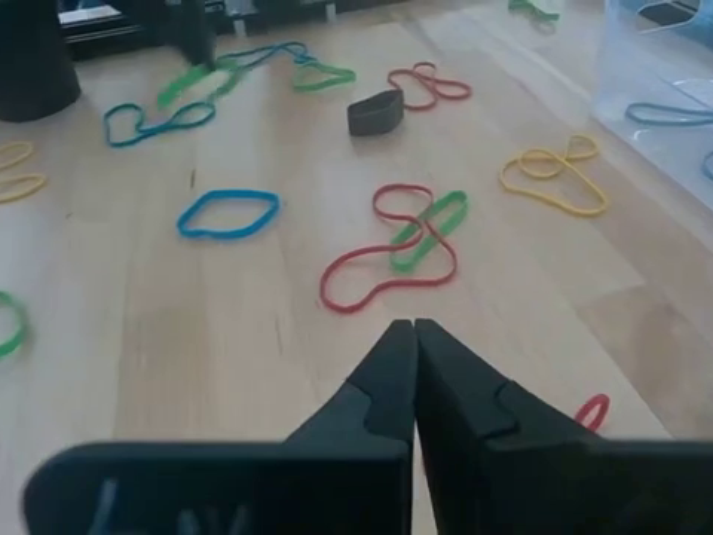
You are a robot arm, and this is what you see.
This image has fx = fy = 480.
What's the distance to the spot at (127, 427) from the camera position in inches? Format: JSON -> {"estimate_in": 9.0}
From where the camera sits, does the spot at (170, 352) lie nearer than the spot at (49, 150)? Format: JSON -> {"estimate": true}
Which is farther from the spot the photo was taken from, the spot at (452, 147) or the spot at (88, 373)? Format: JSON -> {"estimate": "spot at (452, 147)"}
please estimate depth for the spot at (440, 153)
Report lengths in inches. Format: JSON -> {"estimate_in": 14.4}
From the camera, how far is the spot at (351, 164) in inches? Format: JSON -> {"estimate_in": 14.4}
